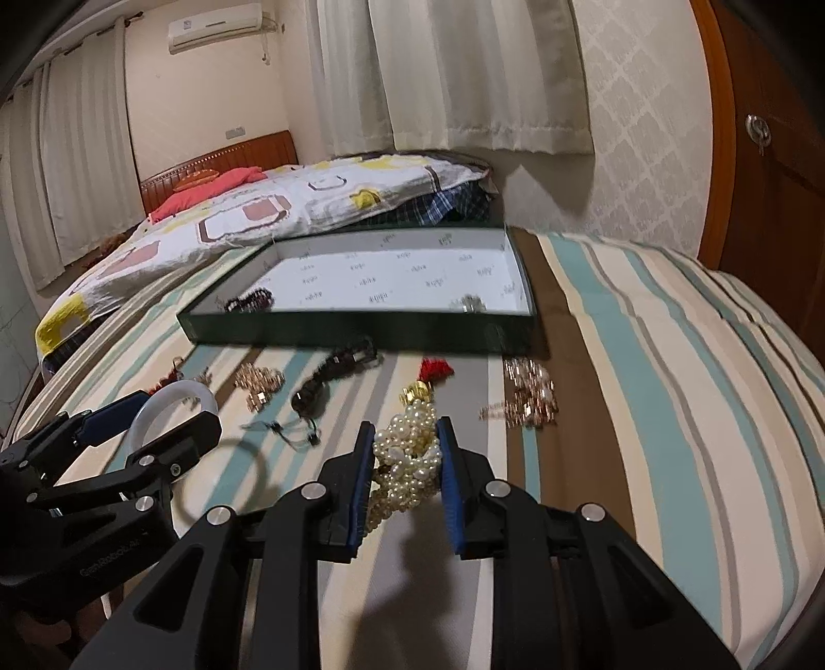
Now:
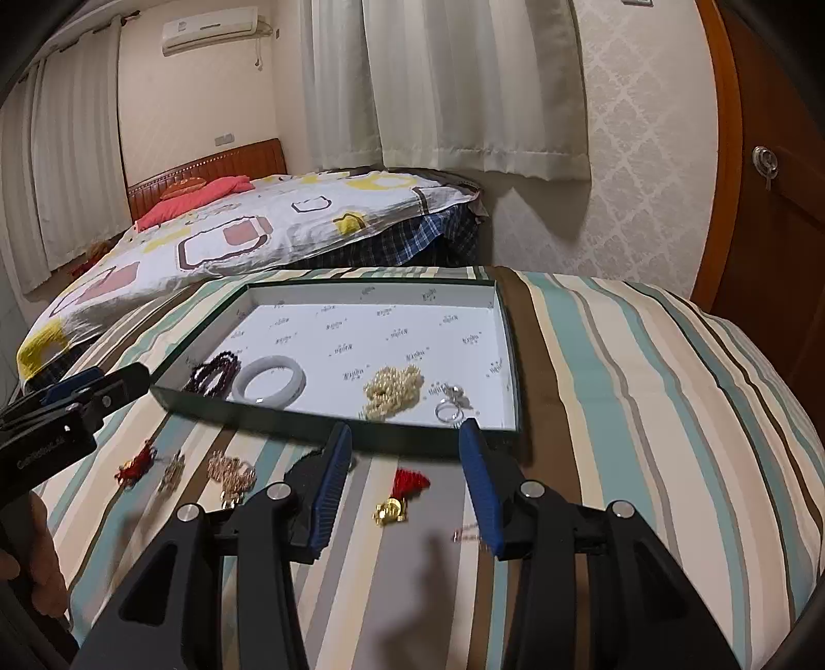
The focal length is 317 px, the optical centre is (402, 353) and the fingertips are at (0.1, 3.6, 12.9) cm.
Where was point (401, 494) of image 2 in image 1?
[427, 378]
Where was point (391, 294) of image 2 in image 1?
[409, 240]
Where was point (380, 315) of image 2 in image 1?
[400, 257]
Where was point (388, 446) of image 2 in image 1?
[412, 344]
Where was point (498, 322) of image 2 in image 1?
[509, 258]
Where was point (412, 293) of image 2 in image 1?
[429, 238]
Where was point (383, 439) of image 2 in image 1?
[408, 337]
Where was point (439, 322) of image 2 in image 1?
[455, 261]
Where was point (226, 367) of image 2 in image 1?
[259, 301]
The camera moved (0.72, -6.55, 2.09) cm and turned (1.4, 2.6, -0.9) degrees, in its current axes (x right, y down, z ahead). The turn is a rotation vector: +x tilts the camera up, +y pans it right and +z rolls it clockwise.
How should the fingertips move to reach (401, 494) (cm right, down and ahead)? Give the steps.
Match in image 1: (427, 378)
Lens distortion: too large to triangulate
Estimated depth ~ 18.0 cm
Right of the camera ~ -0.1 cm
Down from the camera ~ 8.6 cm
Offset = (right, down, depth) - fingertips = (-0.1, 8.6, 18.0) - (0.1, 3.6, 12.9) = (-0.2, 5.0, 5.1) cm
Is that point where the fingertips would close? no
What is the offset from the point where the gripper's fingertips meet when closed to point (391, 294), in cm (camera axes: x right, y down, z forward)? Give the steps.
Match in image 1: (409, 240)
Lens distortion: too large to triangulate
Estimated depth ~ 37.0 cm
Right of the camera ~ -1.4 cm
Down from the camera ~ -7.0 cm
Offset = (right, down, depth) - fingertips = (-1.4, -7.0, 37.0) - (0.1, 3.6, 12.9) = (-1.5, -10.6, 24.1) cm
Is that point where the fingertips would close? no
